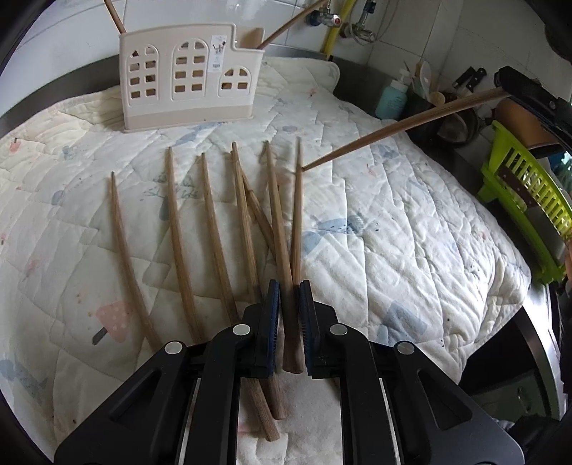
What's the 3D distance pixel column 379, row 370 to the quilted mat at column 393, row 233 (centimetres)? A rough figure will do. -> 15
i need the depth for the quilted mat at column 393, row 233
Use centimetres. A rough figure will do. -> 19
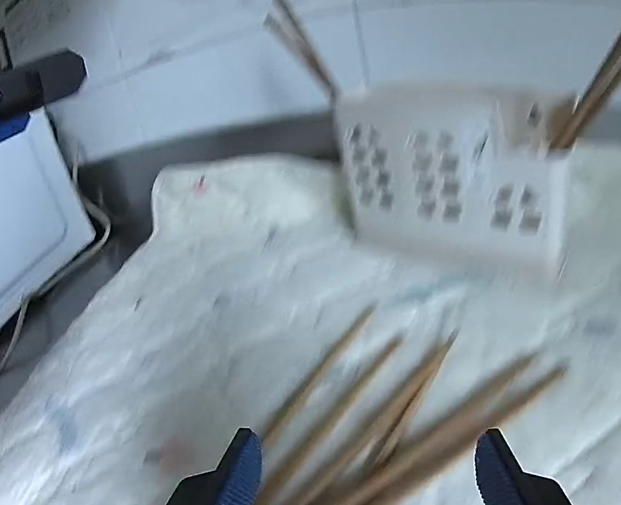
What's the 3D distance the holder at column 453, row 187 to pixel column 292, row 171 (centimetres)? A rough figure will do. -> 21
i need the depth for the holder at column 453, row 187
Use centimetres. A rough figure will do. -> 32
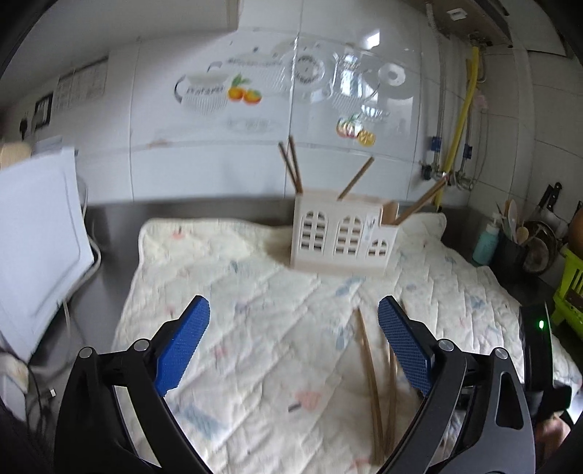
What's the 3D distance the steel tabletop at column 109, row 219 to pixel column 318, row 274 (centimetres)? A rough figure will do. -> 46
i need the depth for pixel column 225, row 72
Use centimetres. A rough figure will do. -> 33
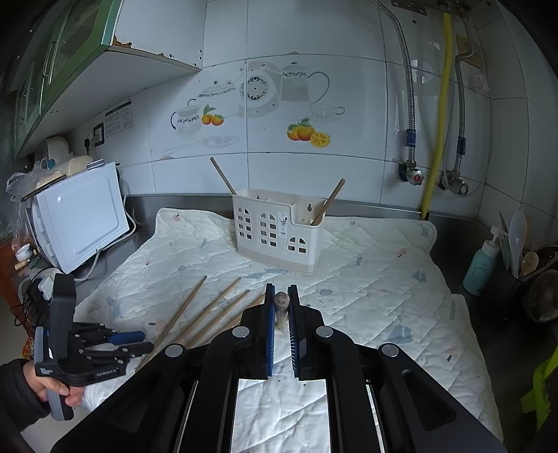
What's the 3D distance the tiled wall at column 431, row 122 to pixel column 261, row 196 (centimetres)? A rough figure will do. -> 45
i need the depth for the tiled wall at column 431, row 122
Use centimetres. A rough figure will do. -> 35
